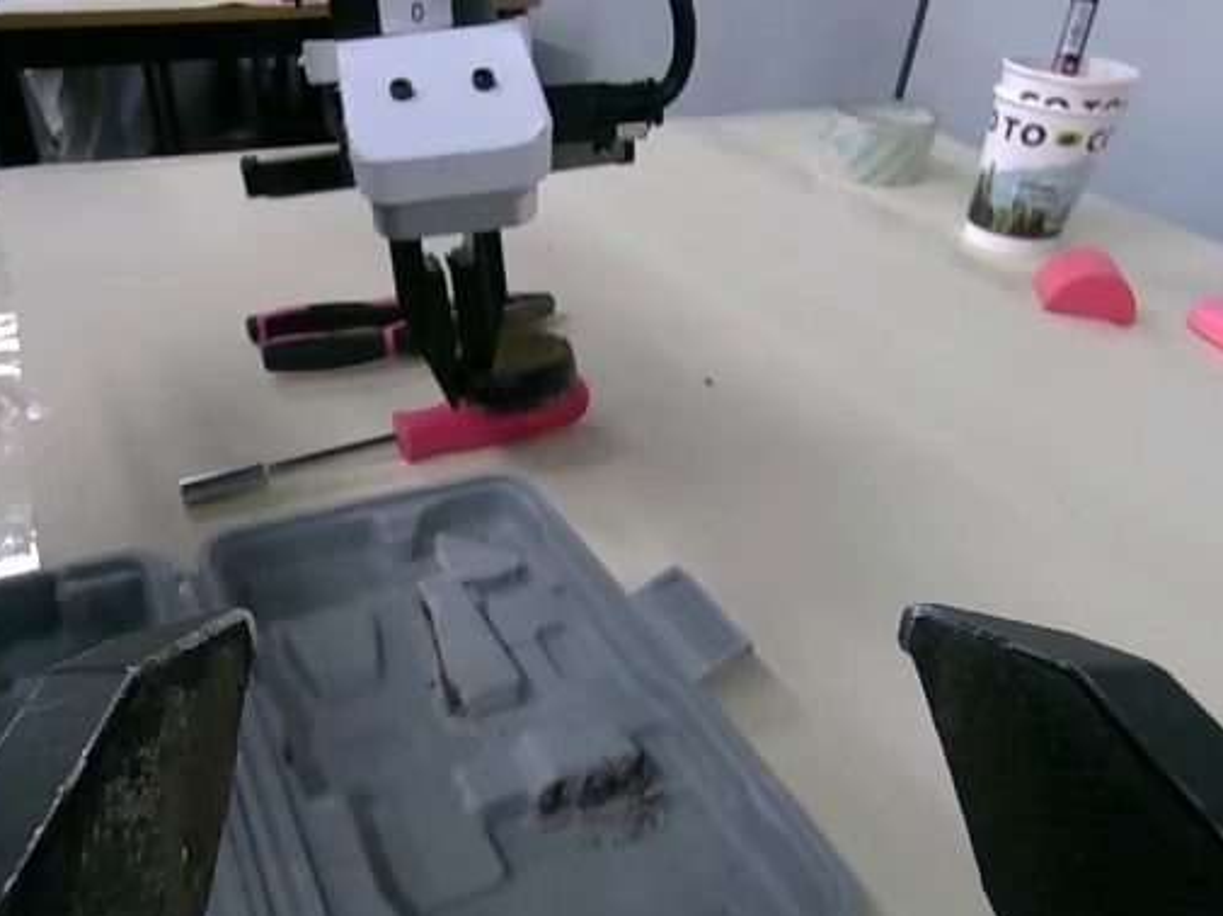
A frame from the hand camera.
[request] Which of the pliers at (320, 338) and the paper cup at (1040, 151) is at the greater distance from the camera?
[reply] the paper cup
